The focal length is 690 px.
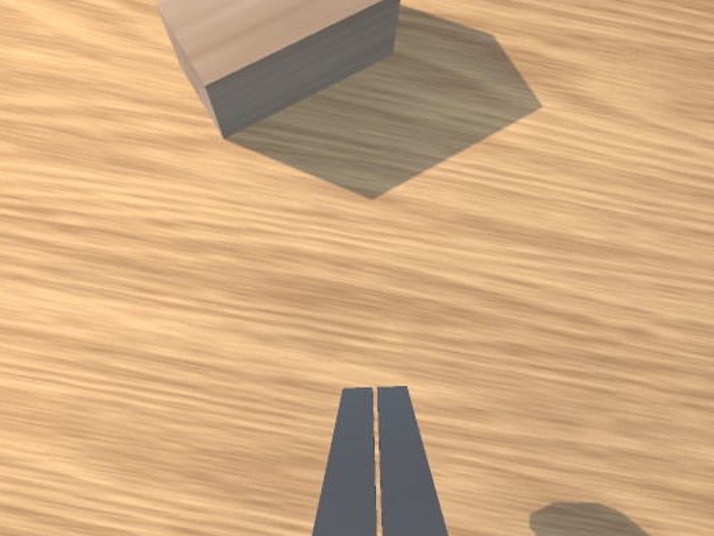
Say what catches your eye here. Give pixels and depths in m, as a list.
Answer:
- block [280, 33]: 0.151 m

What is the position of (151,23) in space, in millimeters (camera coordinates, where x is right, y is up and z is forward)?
(-52, 62, 178)

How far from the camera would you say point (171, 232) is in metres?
0.164

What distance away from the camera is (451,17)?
18.2 cm

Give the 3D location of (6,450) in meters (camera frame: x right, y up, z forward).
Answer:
(-0.075, -0.039, 0.150)

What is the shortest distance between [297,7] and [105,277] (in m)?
0.074

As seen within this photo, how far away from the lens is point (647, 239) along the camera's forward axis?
167 mm

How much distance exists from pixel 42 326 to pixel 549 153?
0.416 feet

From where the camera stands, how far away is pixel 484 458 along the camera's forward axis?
0.152 m

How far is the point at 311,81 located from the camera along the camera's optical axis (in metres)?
0.168

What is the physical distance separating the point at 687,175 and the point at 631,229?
22mm

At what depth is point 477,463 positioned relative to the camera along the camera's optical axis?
0.497 feet

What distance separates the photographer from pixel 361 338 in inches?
6.23

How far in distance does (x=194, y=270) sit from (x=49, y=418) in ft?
0.145

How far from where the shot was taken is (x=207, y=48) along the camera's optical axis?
0.149 m
